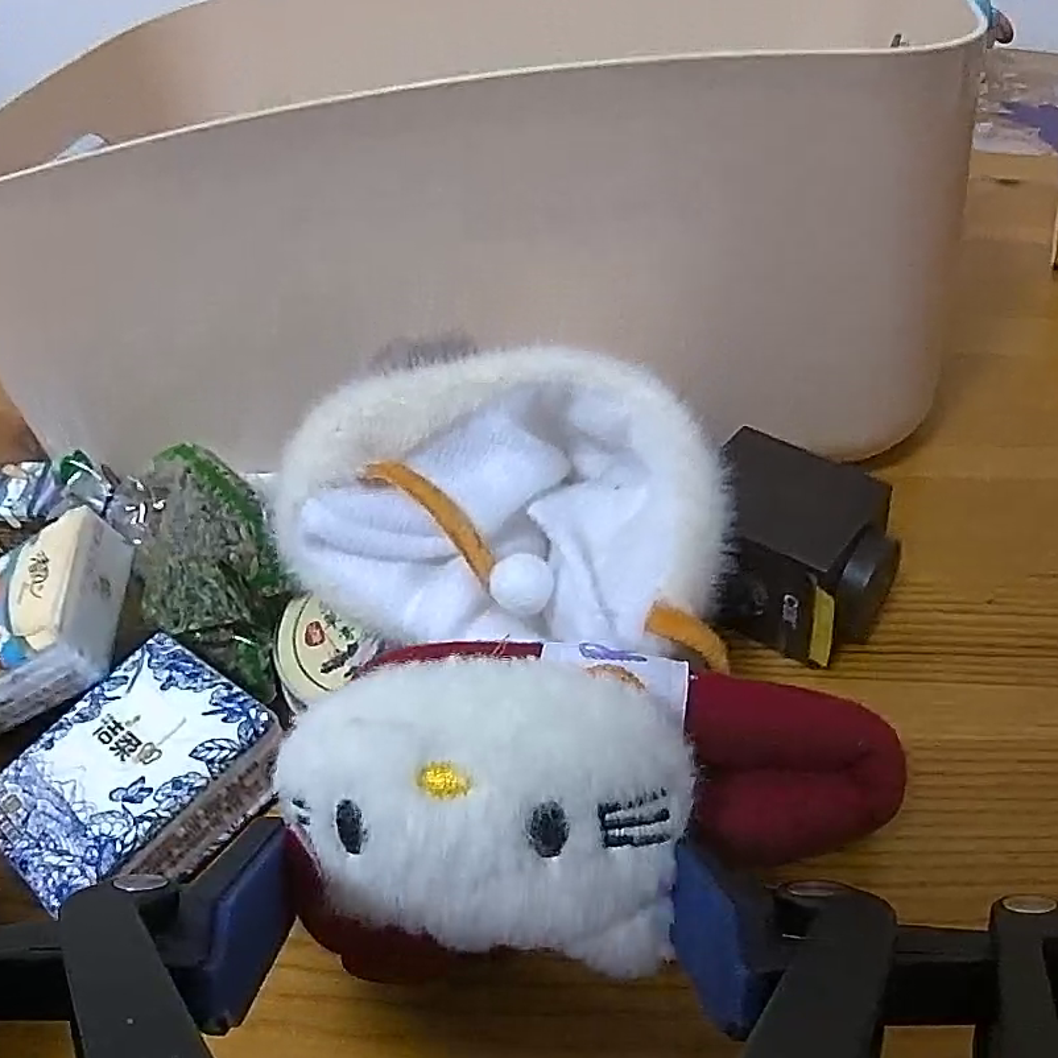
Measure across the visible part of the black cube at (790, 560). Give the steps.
Real size ≈ 4.3 cm
Opposite edges: (760, 642), (828, 460)
Size in the image = √((828 - 760)² + (642 - 460)²) = 194 px
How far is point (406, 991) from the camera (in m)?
0.18
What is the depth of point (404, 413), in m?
0.20
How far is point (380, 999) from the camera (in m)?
0.18
